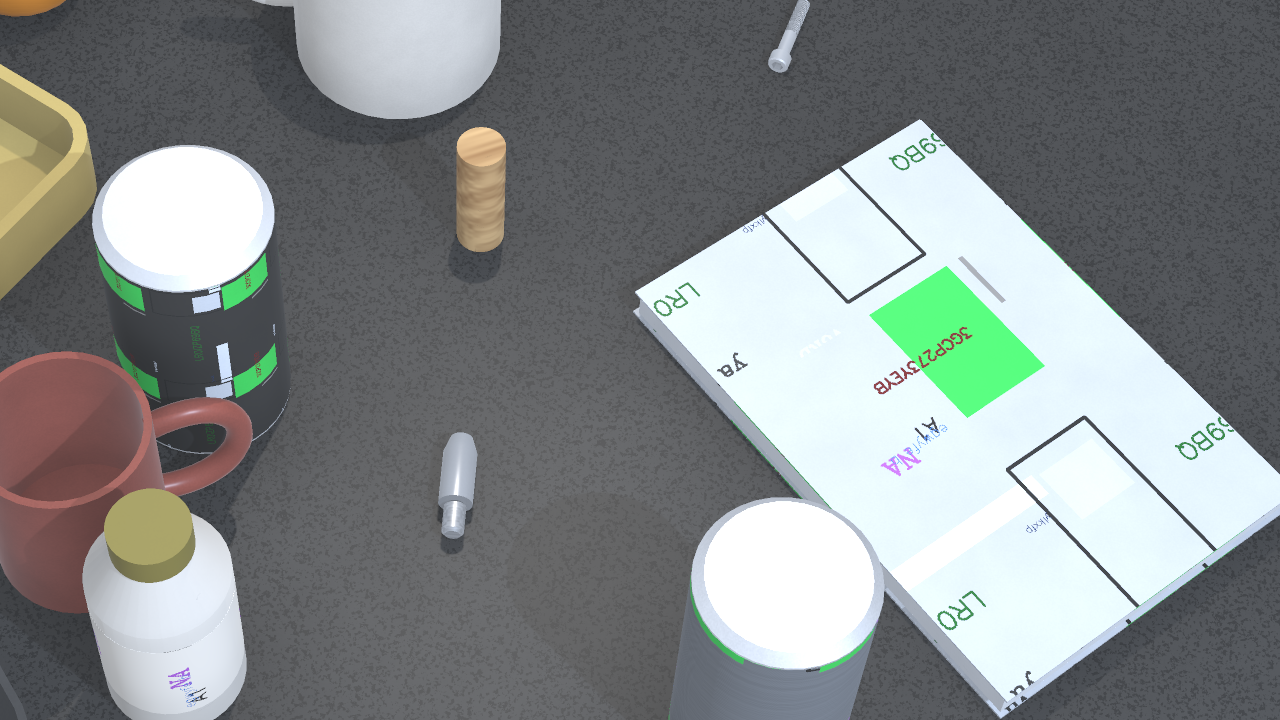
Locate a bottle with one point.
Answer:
(165,610)

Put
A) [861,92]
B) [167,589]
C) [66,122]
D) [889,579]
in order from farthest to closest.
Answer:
[861,92]
[66,122]
[889,579]
[167,589]

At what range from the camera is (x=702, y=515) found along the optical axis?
1.039m

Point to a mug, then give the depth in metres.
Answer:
(80, 451), 1.023 metres

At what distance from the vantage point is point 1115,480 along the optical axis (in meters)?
1.042

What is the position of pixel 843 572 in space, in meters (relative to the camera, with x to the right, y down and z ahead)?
(0.069, 0.072, 0.890)

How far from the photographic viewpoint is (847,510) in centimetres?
102.7

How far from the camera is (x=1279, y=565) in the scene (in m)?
1.043

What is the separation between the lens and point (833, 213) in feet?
3.627

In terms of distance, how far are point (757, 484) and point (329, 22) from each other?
0.869ft

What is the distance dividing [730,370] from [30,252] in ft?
0.956

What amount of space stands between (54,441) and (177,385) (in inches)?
2.27

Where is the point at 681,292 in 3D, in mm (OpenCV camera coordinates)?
(17, -28, 1079)

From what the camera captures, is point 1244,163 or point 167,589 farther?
point 1244,163

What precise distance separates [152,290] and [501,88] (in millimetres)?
255

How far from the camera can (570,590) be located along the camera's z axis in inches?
40.07

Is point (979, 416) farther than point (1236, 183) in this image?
No

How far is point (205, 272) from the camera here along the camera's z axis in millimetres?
942

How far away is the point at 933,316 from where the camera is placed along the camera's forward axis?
3.542ft
